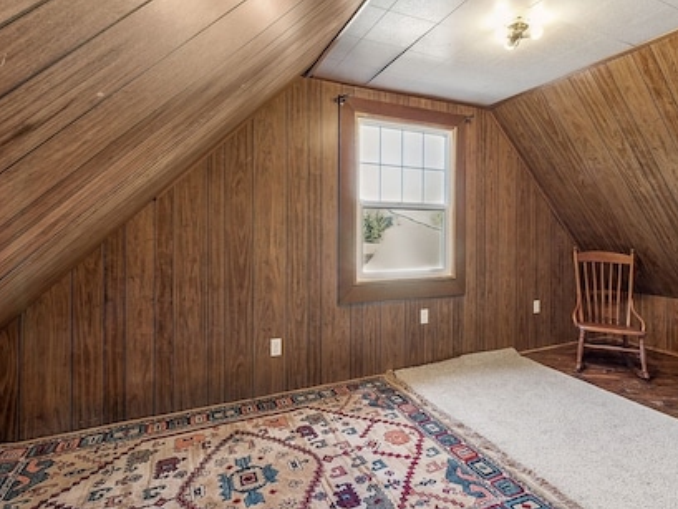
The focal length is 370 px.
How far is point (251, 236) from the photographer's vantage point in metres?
2.54

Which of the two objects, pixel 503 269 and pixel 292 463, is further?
pixel 503 269

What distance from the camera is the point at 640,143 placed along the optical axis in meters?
2.40

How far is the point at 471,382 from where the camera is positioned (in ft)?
9.00

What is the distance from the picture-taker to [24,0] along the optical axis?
445 millimetres

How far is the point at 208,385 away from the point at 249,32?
2121mm

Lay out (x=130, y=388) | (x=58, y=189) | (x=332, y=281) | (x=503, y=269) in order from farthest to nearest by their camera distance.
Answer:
(x=503, y=269) → (x=332, y=281) → (x=130, y=388) → (x=58, y=189)

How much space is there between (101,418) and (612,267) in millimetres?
4057

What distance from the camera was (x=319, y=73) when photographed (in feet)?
8.31

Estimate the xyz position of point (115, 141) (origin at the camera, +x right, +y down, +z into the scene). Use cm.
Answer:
(-61, -32, 106)

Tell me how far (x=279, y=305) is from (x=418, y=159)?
1.62 meters

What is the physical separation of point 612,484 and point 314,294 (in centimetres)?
189

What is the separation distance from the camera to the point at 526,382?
8.94 feet

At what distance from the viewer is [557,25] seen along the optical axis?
5.97 feet

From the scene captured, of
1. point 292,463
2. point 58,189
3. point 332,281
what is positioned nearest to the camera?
point 58,189

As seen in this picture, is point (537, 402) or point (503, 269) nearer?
point (537, 402)

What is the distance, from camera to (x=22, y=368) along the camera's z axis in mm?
2163

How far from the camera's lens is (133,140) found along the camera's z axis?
1.14 meters

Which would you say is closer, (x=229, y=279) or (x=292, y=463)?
(x=292, y=463)

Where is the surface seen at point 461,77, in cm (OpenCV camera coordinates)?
(88, -126, 253)

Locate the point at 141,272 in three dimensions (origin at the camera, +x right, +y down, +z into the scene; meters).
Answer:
(-1.17, 0.10, 2.33)

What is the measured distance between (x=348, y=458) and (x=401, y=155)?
85.5 inches

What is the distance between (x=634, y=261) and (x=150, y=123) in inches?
143
